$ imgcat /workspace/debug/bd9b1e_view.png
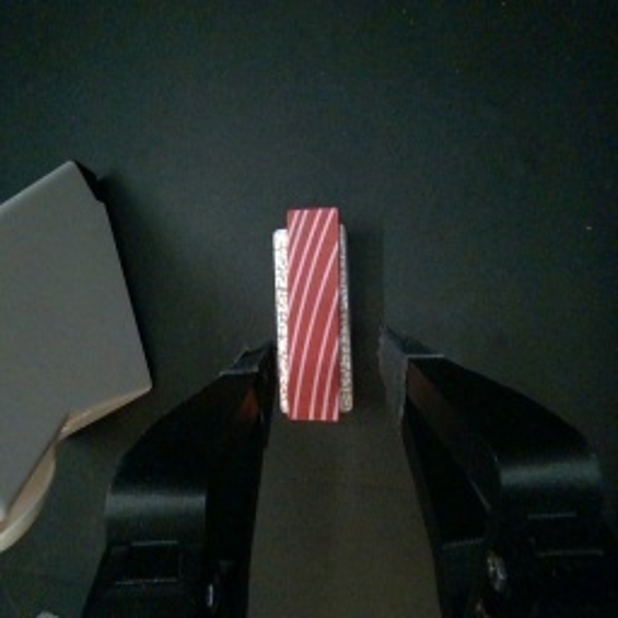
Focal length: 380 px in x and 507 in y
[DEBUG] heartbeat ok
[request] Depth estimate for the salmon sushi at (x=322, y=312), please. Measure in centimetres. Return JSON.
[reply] {"answer_cm": 16.6}
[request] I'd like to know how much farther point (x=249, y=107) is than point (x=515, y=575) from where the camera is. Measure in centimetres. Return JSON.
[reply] {"answer_cm": 15.0}
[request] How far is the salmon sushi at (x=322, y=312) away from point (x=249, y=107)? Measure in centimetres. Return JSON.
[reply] {"answer_cm": 10.9}
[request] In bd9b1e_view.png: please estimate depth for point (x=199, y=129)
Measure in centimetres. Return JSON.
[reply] {"answer_cm": 22.2}
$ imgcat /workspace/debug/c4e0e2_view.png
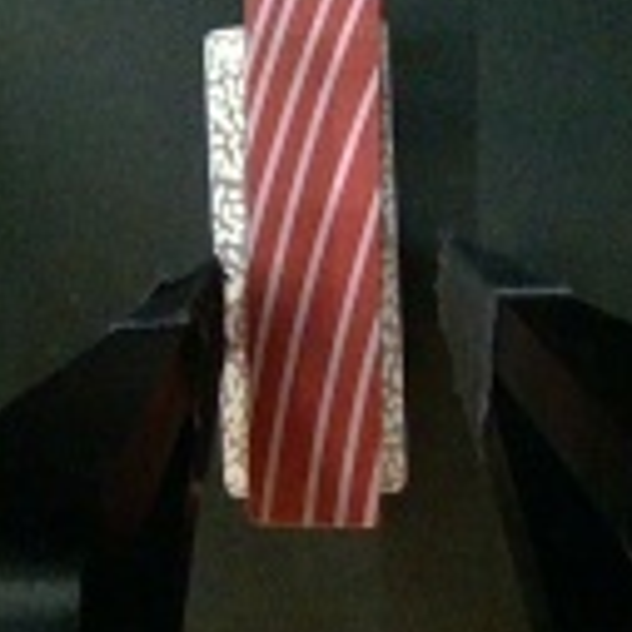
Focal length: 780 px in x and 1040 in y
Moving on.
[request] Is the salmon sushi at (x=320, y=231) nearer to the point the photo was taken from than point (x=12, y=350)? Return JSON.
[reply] {"answer": true}
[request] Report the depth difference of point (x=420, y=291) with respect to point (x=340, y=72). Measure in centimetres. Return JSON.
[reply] {"answer_cm": 4.2}
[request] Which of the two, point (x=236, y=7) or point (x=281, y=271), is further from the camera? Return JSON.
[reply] {"answer": "point (x=236, y=7)"}
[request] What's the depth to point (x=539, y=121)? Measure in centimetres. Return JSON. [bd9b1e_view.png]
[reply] {"answer_cm": 18.8}
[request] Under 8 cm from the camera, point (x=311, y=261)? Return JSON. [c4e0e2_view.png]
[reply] {"answer": false}
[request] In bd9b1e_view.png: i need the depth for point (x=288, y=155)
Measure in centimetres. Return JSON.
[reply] {"answer_cm": 21.2}
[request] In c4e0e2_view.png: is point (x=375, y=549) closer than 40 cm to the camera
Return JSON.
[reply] {"answer": true}
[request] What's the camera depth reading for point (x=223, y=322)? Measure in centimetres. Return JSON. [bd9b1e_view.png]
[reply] {"answer_cm": 21.8}
